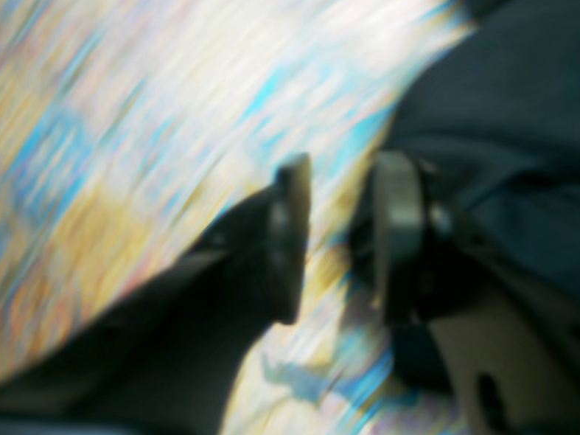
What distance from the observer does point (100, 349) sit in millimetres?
63

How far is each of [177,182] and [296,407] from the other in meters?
0.175

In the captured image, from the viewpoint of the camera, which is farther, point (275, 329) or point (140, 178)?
point (140, 178)

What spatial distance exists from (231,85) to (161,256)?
0.133 m

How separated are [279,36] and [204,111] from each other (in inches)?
3.05

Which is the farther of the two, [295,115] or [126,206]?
[126,206]

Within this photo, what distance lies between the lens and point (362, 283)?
22.7cm

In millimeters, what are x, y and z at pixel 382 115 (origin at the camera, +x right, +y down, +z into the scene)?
(56, -62, 234)

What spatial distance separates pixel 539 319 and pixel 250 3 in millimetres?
306

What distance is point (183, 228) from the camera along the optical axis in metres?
0.301

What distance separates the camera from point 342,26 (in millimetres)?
258

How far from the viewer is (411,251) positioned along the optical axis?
0.085m

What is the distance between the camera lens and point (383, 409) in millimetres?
213

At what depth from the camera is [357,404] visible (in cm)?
22.0

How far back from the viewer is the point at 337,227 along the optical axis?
24.0 cm

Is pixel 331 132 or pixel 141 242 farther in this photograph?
pixel 141 242

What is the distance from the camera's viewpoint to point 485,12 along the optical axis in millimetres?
208

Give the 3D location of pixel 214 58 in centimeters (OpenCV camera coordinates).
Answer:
(-5.4, -11.9, 31.0)

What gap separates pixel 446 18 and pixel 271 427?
0.264m

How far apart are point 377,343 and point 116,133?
0.866ft

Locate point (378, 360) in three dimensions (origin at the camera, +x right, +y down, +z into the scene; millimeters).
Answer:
(49, 79, 217)
